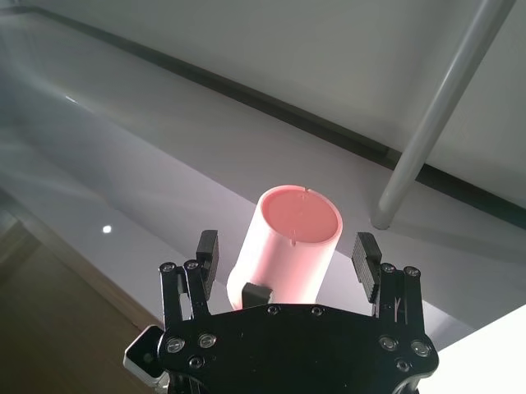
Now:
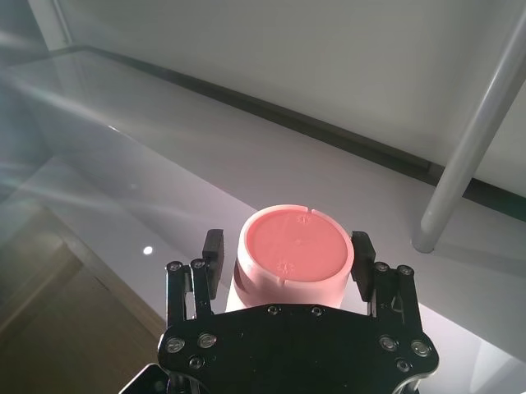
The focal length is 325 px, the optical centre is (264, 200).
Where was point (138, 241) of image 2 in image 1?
[100, 220]
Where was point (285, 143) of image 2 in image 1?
[254, 124]
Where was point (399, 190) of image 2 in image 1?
[360, 173]
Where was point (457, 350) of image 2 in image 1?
hidden
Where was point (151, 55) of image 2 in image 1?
[114, 25]
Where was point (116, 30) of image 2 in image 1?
out of view
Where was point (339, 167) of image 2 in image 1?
[306, 150]
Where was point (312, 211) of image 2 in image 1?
[309, 190]
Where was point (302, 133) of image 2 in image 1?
[270, 115]
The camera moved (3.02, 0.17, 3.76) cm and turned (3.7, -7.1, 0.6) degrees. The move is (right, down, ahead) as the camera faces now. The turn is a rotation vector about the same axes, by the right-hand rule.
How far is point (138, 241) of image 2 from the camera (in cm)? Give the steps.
In image 1: (100, 220)
Lens distortion: small
Corrected for the turn = (100, 220) rotated by (-3.7, 7.1, -0.6) degrees = (147, 241)
Shift in x = 147 − 138 = 9 px, too small to triangulate
Depth by eye ≈ 141.6 cm
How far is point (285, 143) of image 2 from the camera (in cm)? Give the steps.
In image 1: (254, 124)
Lens distortion: small
Corrected for the turn = (254, 124) rotated by (-3.7, 7.1, -0.6) degrees = (294, 146)
Shift in x = 294 − 285 = 9 px, too small to triangulate
Depth by eye ≈ 101.9 cm
